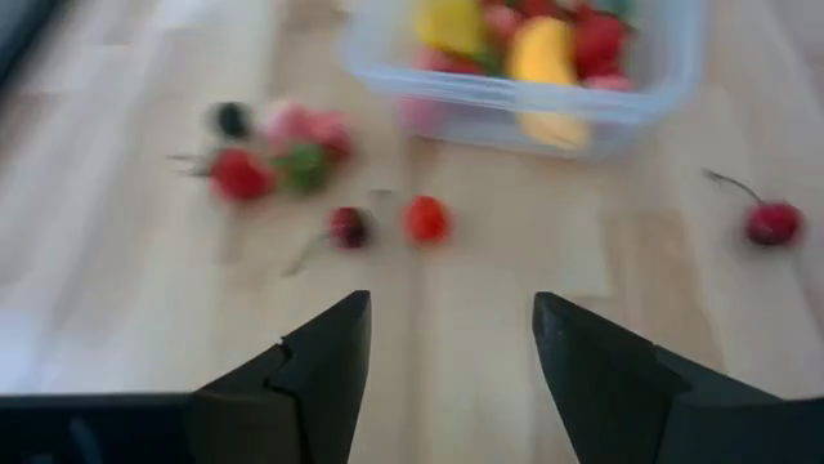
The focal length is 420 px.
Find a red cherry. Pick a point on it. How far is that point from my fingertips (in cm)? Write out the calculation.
Where the fingertips would meet: at (454, 308), depth ≈ 11.0 cm
Red cherry: at (425, 218), depth ≈ 21.9 cm
Ahead = object depth - fingertip depth = 21.9 - 11.0 = 10.9 cm
Right of the fingertips ≈ -0.5 cm
Down from the fingertips ≈ -2.8 cm
Total distance = sqrt(ahead^2 + right^2 + down^2) = sqrt(10.9^2 + (-0.5)^2 + (-2.8)^2) = 11.3 cm
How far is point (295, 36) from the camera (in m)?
0.329
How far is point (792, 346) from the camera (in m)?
0.187
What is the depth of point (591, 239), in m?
0.222
